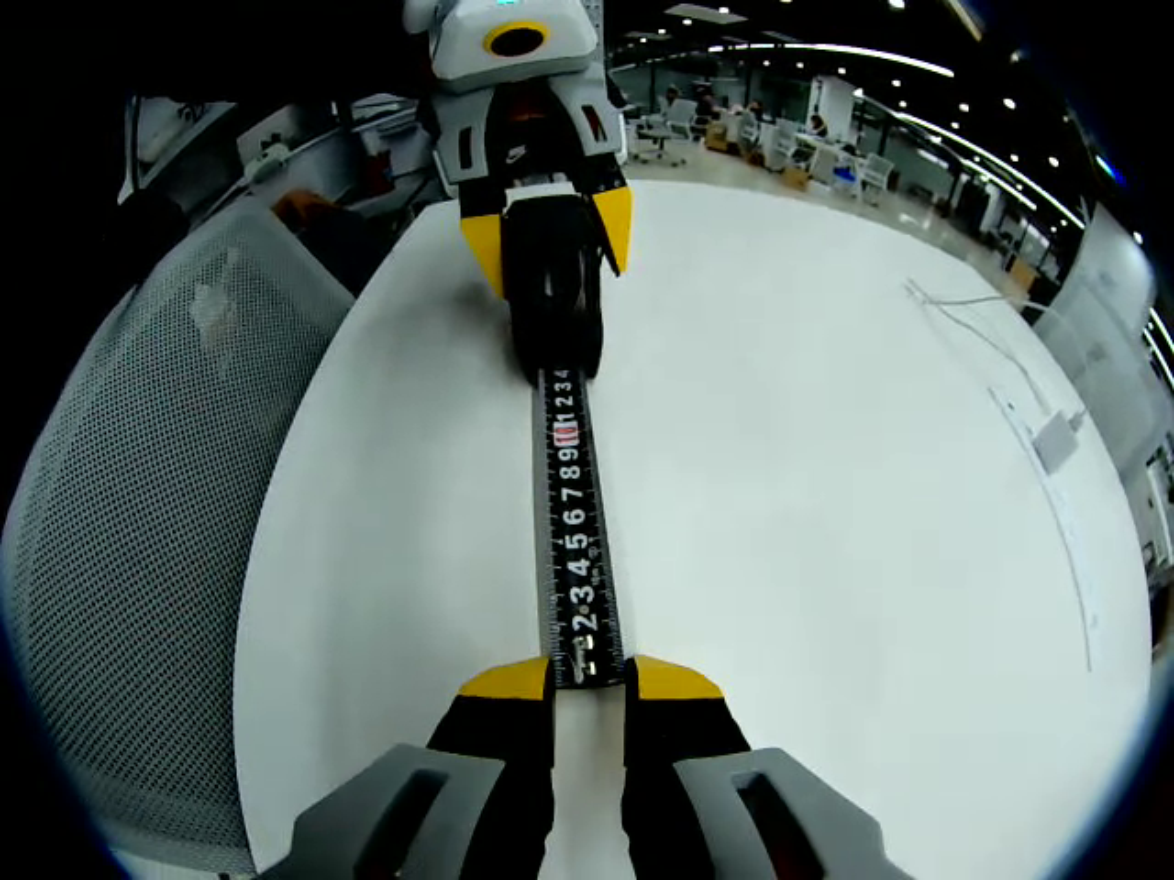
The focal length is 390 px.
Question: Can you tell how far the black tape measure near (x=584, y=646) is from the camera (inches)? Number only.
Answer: 4.5

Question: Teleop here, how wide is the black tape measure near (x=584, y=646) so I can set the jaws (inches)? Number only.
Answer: 1.0

